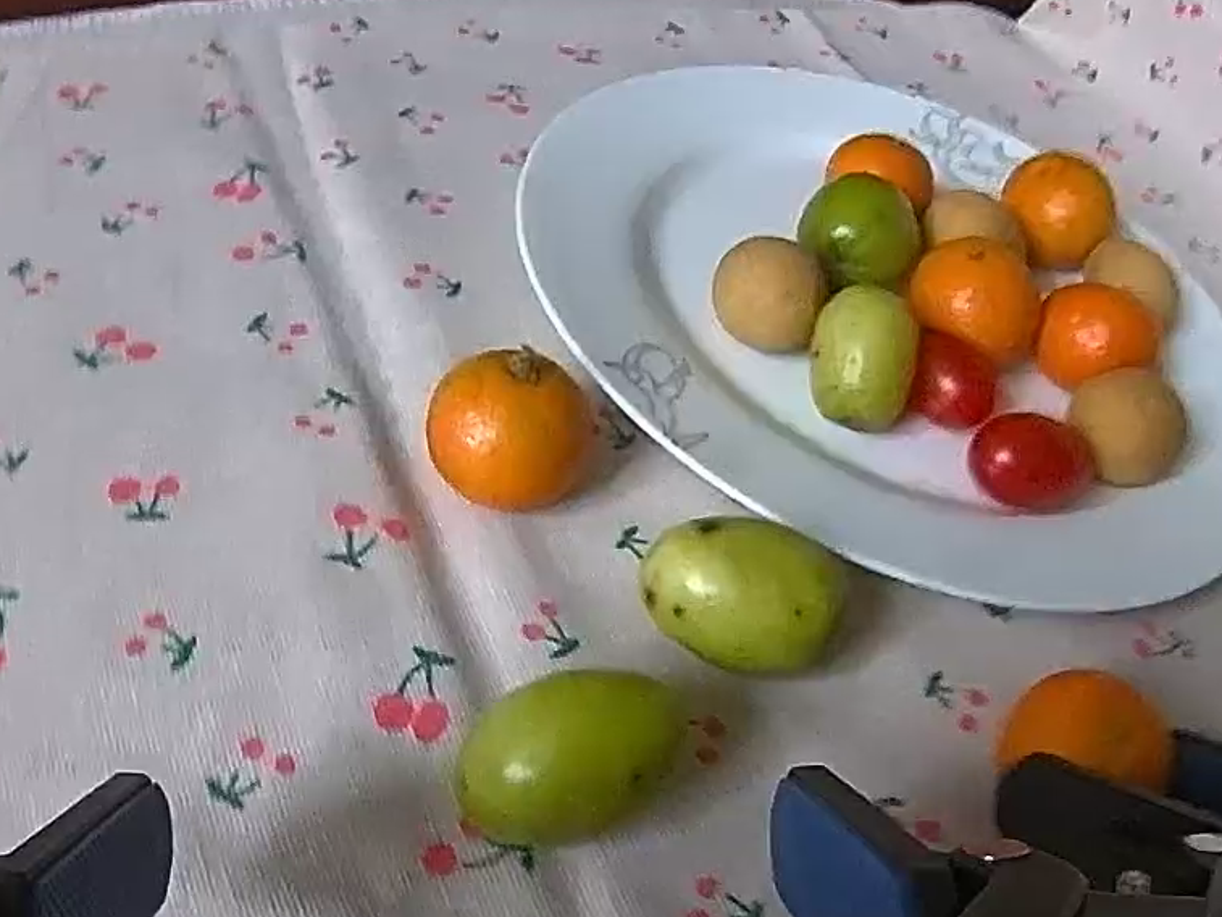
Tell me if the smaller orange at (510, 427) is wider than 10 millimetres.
Yes

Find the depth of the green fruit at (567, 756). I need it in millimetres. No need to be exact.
~173 millimetres

